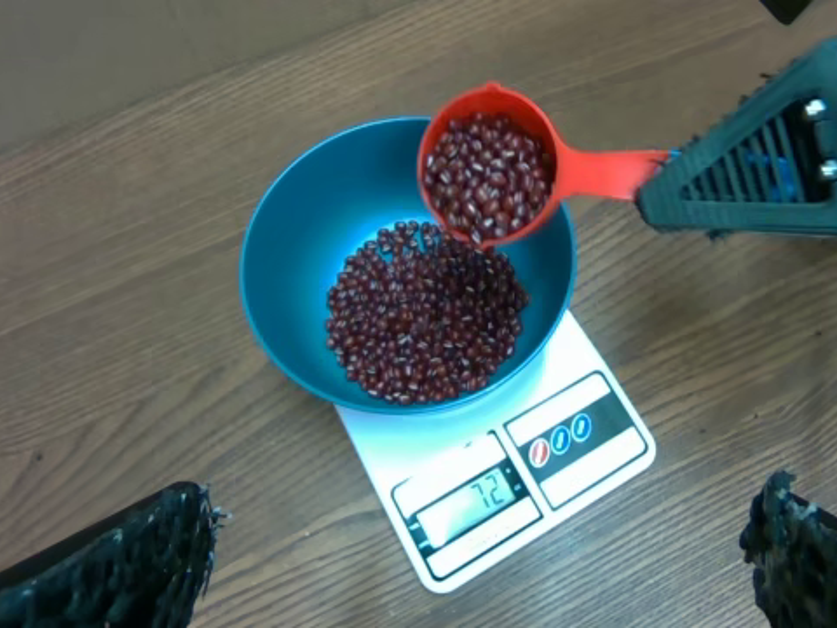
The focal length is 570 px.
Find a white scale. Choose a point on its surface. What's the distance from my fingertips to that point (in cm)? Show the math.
Where the fingertips would meet: at (482, 515), depth ≈ 9.5 cm
White scale: at (492, 468), depth ≈ 32.0 cm
Forward = object depth − fingertip depth = 32.0 − 9.5 = 22.5 cm
Right of the fingertips ≈ 0.3 cm
Down from the fingertips ≈ 5.3 cm
Straight-line distance = √(forward² + right² + down²) = √(22.5² + 0.3² + 5.3²) = 23.1 cm
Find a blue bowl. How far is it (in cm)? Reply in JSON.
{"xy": [340, 194], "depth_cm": 33.2}
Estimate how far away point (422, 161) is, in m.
0.242
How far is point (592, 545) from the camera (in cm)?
32.1
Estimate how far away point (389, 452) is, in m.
0.321
